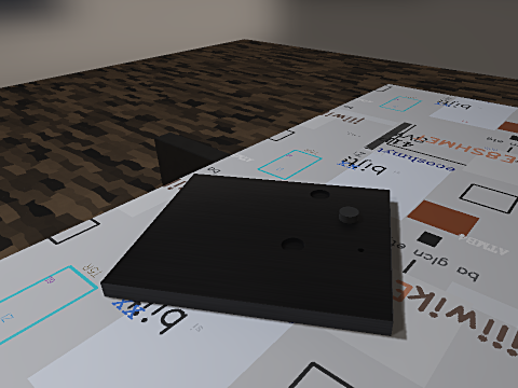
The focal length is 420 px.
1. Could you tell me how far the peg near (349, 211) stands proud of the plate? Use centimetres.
0.7
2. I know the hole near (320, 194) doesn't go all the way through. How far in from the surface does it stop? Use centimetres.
0.4
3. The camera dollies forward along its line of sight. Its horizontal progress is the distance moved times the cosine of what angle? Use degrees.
30
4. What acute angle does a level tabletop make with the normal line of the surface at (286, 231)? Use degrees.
90
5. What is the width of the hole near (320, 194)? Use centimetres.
1.9
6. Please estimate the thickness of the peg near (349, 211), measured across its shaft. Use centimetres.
1.7
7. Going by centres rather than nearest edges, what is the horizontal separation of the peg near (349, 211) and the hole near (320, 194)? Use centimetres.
4.8
